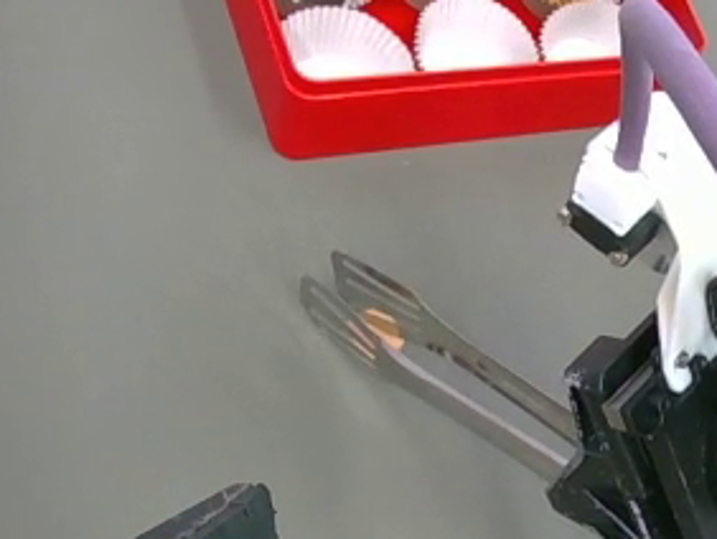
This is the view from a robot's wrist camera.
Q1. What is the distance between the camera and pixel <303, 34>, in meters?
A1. It's roughly 0.556 meters from the lens.

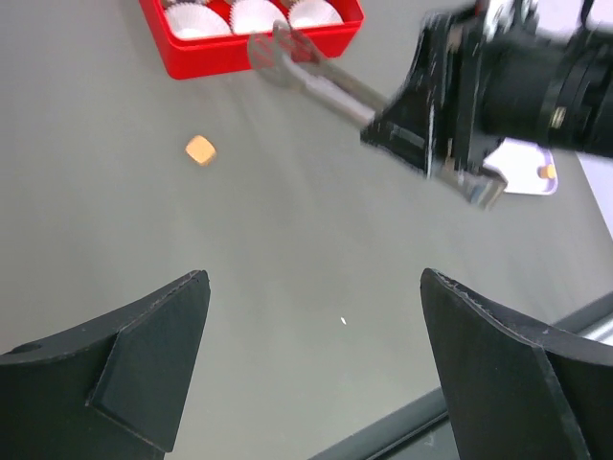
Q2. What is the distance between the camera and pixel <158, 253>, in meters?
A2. It's roughly 0.374 meters from the lens.

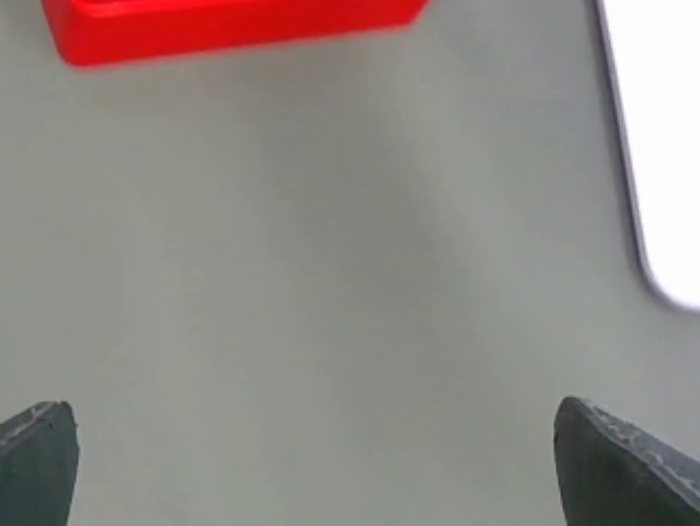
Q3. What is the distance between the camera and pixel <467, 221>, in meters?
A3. It's roughly 0.551 meters from the lens.

